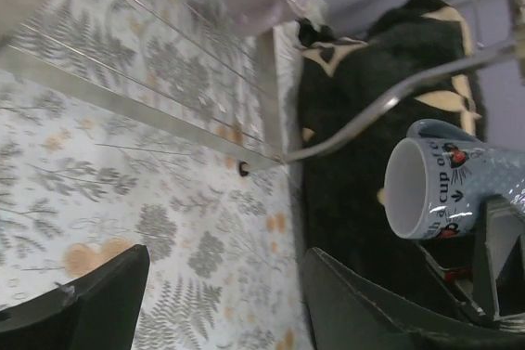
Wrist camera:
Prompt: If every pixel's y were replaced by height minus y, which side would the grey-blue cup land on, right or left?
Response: right

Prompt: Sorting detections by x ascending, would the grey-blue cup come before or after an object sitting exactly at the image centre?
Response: after

